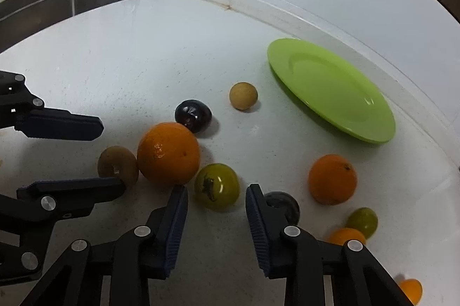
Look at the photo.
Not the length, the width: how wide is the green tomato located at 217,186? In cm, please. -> It measures about 2.7 cm.
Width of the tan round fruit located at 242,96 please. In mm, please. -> Looks like 26 mm.
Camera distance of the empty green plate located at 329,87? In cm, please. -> It's 26.8 cm away.
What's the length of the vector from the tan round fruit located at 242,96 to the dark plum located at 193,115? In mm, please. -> Around 54 mm, point to point.
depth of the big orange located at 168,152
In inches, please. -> Somewhere near 4.6 in.
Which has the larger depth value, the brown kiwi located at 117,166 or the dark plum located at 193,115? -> The dark plum.
